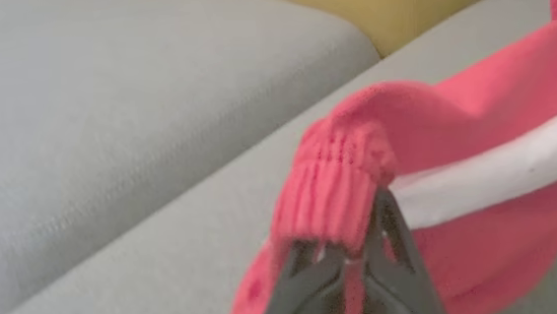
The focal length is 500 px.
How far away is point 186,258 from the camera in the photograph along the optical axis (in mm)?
350

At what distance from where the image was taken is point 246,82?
61.0cm

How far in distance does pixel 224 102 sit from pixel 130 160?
0.124m

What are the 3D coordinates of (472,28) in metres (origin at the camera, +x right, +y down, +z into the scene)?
(0.230, -0.153, 0.564)

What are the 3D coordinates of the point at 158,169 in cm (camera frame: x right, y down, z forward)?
(-12.2, 1.3, 53.9)

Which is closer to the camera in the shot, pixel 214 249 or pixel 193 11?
pixel 214 249

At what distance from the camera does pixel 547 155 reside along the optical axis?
12.7cm

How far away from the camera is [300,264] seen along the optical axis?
0.279 feet

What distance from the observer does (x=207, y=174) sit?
0.563 metres

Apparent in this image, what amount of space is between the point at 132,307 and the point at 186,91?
12.67 inches

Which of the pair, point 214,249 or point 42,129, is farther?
point 42,129

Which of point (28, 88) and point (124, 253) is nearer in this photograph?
point (124, 253)

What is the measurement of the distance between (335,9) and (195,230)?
1.740 ft

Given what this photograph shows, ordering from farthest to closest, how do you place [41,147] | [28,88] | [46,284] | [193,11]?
1. [193,11]
2. [28,88]
3. [41,147]
4. [46,284]

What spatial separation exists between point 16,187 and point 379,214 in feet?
1.683

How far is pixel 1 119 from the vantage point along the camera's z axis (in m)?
0.618

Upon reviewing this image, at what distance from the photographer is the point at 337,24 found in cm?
72.0

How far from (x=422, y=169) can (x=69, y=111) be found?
1.794 feet

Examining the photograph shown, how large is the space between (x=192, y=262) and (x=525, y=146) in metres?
0.261

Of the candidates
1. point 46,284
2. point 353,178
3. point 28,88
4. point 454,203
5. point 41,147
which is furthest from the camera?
point 28,88

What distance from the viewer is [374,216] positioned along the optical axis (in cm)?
9.0

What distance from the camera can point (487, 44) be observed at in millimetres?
506

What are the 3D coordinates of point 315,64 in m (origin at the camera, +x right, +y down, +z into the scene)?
(0.049, -0.120, 0.649)
